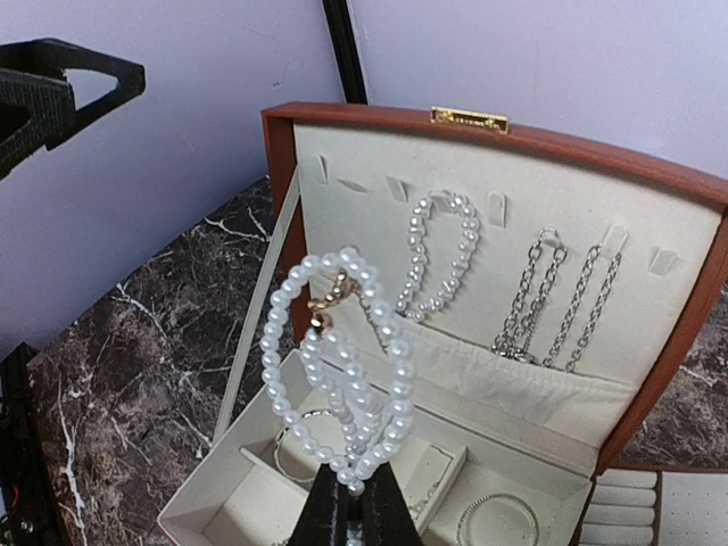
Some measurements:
Q: What's the camera depth reading for the point at [464, 132]? Use a full sentence.
A: The point at [464, 132] sits 141 mm from the camera.
Q: What's the camera depth reading for the point at [81, 55]? Use a full sentence.
A: The point at [81, 55] sits 147 mm from the camera.
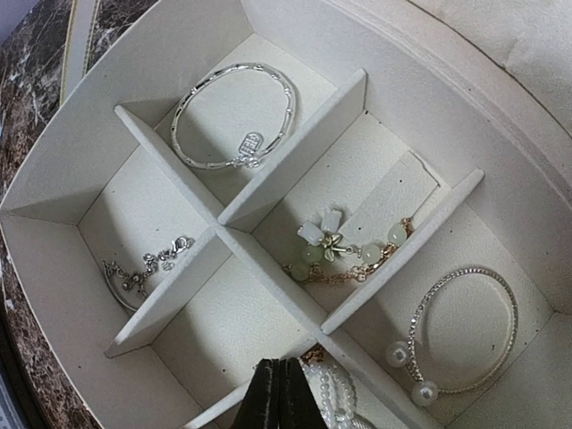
Q: What's the camera depth reading for the point at [438, 298]? Use a full sentence.
A: The point at [438, 298] sits 116 mm from the camera.
Q: What's the camera depth reading for the point at [219, 118]? Use a full sentence.
A: The point at [219, 118] sits 150 mm from the camera.
